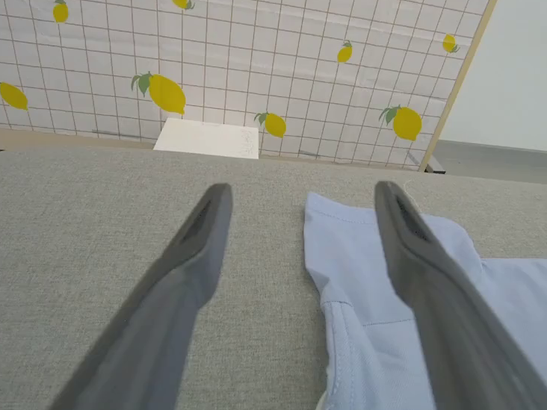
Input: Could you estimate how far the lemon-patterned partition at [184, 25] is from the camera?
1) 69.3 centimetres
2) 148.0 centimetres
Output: 1)
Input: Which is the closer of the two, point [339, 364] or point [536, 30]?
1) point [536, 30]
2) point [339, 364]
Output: 2)
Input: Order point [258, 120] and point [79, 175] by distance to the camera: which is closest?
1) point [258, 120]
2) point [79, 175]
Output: 2)
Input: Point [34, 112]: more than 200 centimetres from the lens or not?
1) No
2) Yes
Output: 1)
